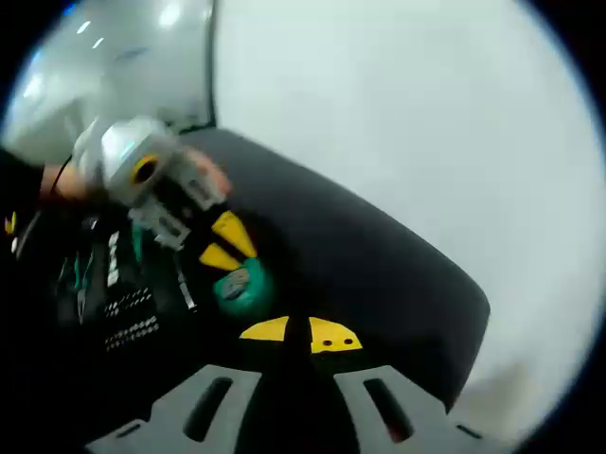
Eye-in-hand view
does the camera sit more than 3.1 inches from the spot at pixel [249, 391]
Write 1 for yes and 0 for no.
=> 0
Which is at less depth: the spot at pixel [210, 180] or the spot at pixel [448, 183]? Answer in a sentence.
=> The nearer to the camera, of the spot at pixel [210, 180] and the spot at pixel [448, 183], is the spot at pixel [210, 180].
Please tell me whether the spot at pixel [421, 154] or the spot at pixel [207, 247] is farther from the camera. Answer in a sentence.
=> Of the spot at pixel [421, 154] and the spot at pixel [207, 247], the one with the larger depth is the spot at pixel [421, 154].
Depth to the spot at pixel [438, 289], please. Roughly is fine. Answer in a sentence.
=> The distance between the lens and the spot at pixel [438, 289] is 8 inches.
Please tell me the depth of the spot at pixel [446, 326] as seen from the camera. Roughly is fine. Answer in a sentence.
=> The estimated depth of the spot at pixel [446, 326] from the camera is 7 inches.
